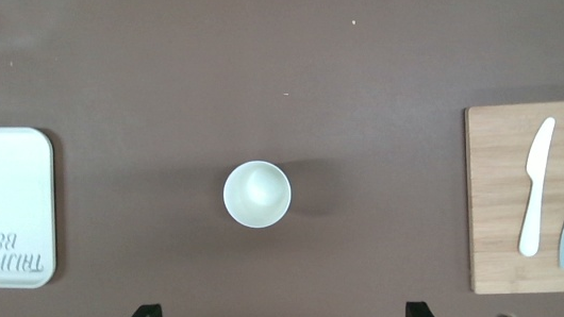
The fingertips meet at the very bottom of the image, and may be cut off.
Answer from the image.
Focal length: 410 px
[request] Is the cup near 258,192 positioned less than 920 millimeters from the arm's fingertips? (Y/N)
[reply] Y
